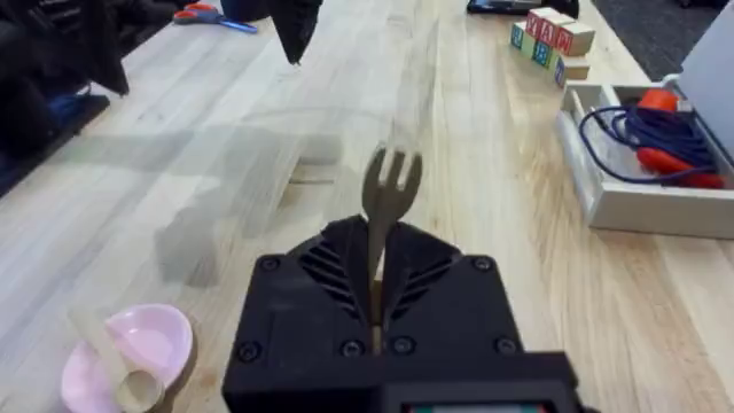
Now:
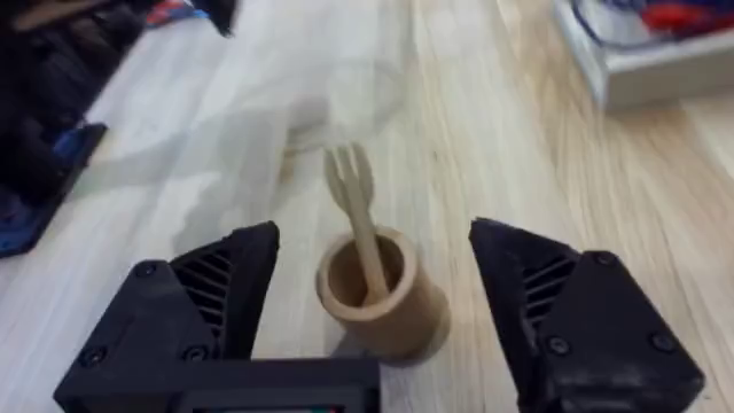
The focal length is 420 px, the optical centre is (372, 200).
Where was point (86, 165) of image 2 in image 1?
[78, 133]
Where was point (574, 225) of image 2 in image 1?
[552, 321]
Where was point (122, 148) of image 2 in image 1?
[120, 128]
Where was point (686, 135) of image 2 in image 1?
[656, 265]
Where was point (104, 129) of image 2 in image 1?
[107, 103]
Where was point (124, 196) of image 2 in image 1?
[112, 176]
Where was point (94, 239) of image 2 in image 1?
[69, 210]
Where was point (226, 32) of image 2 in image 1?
[295, 61]
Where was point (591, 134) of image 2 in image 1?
[576, 241]
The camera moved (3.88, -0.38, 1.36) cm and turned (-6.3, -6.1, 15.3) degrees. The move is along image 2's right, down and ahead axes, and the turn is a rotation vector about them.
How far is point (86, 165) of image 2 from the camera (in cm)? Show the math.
In image 1: (78, 133)
Lens distortion: small
Corrected for the turn = (78, 133) rotated by (6.3, 6.1, -15.3) degrees = (124, 162)
Shift in x = 124 - 86 = 38 px
Pixels from centre = 124 - 372 = -248 px
Depth = (focal length × move right - pixels from centre × move ahead) / shift = (420 × 3.88 - (-248) × 1.36) / 38 = (1629.6 - (-337.28)) / 38 = 1966.88 / 38 = 51.8 cm
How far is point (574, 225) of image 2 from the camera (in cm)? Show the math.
In image 1: (552, 321)
Lens distortion: small
Corrected for the turn = (552, 321) rotated by (6.3, 6.1, -15.3) degrees = (624, 219)
Shift in x = 624 - 574 = 50 px
Pixels from centre = 624 - 372 = 252 px
Depth = (focal length × move right - pixels from centre × move ahead) / shift = (420 × 3.88 - 252 × 1.36) / 50 = (1629.6 - 342.72) / 50 = 1286.88 / 50 = 25.7 cm
